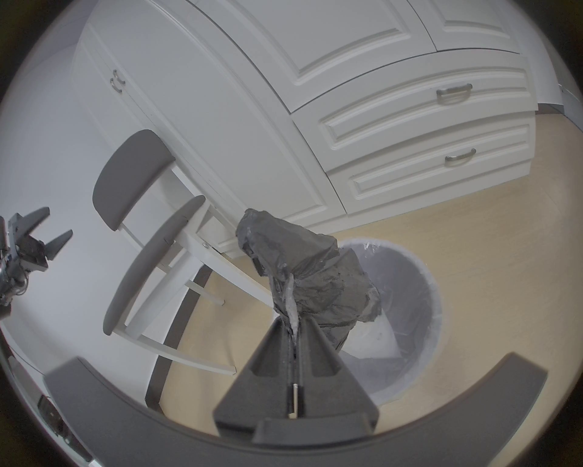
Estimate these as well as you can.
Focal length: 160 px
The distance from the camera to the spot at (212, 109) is 34.4 cm.
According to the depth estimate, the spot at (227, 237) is 80.9 cm from the camera.
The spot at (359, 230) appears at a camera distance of 56.0 cm.
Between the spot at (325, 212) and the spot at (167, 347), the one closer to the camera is the spot at (167, 347).
